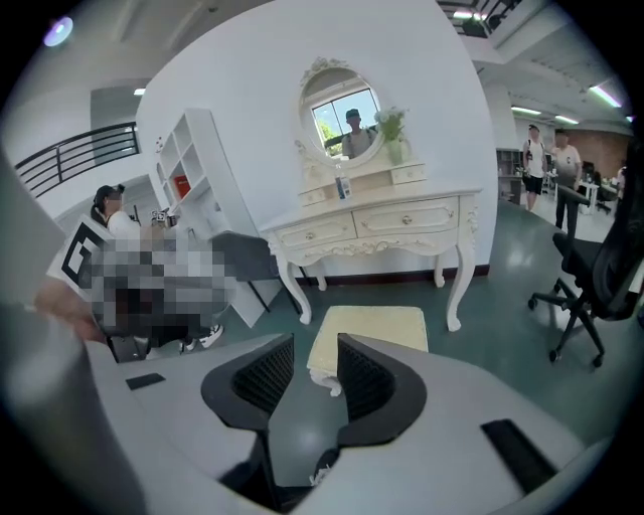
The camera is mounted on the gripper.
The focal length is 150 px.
(1) Along the viewing direction, how far away is point 443,304 in centimeters?
Solution: 86.0 cm.
(2) Find the distance between point 317,170 and the camera. (in centimeters)
Solution: 88.9 cm.
(3) As seen in the photo, which lies farther from the camera: point 305,215 or point 297,299?
Solution: Point 297,299.
(4) Estimate the distance from the camera to point 366,192. (in centimeters)
Solution: 70.0 cm.
